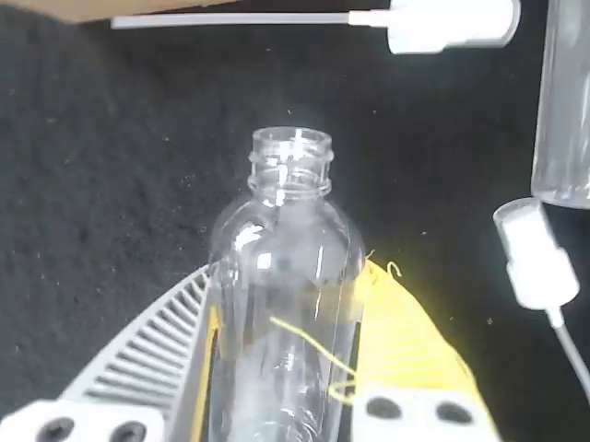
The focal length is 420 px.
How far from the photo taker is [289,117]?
0.572ft

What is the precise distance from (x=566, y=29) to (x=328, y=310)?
0.135 metres

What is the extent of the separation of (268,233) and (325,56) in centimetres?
9.1

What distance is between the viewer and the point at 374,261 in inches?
7.43

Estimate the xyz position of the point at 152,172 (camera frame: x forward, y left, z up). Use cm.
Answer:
(18.1, 5.7, 1.8)

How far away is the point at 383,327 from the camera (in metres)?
0.103

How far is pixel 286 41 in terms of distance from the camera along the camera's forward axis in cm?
16.7

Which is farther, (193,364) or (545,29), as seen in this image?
(545,29)

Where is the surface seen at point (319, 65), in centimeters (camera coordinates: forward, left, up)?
(16.9, -1.4, 6.0)

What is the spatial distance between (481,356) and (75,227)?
197 mm

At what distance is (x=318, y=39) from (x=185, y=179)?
0.261 feet

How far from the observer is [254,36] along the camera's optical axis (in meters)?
0.167

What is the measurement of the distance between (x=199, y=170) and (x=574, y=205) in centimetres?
14.9

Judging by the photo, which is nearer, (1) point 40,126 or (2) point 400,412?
(2) point 400,412

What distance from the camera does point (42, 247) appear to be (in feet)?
0.623

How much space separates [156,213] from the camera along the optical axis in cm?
18.5

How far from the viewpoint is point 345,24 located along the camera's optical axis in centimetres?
16.5

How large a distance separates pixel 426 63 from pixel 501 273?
98 millimetres

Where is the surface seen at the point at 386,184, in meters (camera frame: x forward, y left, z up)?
(0.181, -0.044, 0.013)

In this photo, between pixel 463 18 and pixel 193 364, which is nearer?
pixel 193 364

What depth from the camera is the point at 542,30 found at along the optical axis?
0.164 meters
